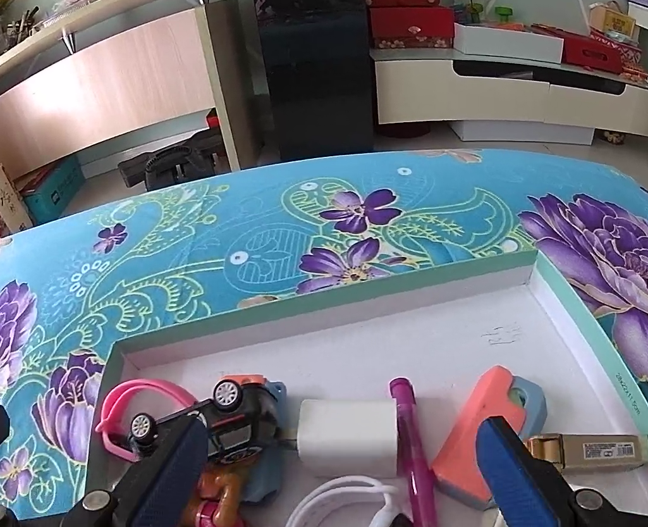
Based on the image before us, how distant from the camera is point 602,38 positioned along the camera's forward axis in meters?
1.210

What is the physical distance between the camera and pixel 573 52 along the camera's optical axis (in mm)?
1123

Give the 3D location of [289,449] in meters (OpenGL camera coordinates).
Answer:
(-0.019, -0.094, -0.182)

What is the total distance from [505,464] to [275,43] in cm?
121.5

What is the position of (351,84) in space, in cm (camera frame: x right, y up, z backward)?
(8.2, 57.2, -113.9)

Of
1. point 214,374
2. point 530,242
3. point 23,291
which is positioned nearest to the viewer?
point 214,374

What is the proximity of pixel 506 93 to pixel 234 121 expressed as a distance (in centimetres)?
91.8

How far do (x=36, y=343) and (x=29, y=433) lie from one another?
89 mm

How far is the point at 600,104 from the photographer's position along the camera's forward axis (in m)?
1.170

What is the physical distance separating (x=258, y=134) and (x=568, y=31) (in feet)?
4.726

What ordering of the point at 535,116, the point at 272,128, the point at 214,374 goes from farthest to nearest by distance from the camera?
the point at 272,128, the point at 535,116, the point at 214,374

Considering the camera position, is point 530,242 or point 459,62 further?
point 459,62

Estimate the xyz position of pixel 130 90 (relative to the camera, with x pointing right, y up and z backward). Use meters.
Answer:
(-0.714, 0.667, -1.216)

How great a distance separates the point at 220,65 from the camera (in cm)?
86.3

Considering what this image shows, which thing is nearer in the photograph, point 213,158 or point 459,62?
point 459,62

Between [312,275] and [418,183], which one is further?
[418,183]

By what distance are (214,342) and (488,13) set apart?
1673 millimetres

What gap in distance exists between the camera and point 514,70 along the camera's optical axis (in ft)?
3.722

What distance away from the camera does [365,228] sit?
311 millimetres

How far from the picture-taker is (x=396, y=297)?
23.8 centimetres

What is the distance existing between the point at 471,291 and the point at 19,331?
0.393 meters

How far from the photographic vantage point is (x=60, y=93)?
115.2 cm

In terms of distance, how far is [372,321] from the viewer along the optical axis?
24.3cm
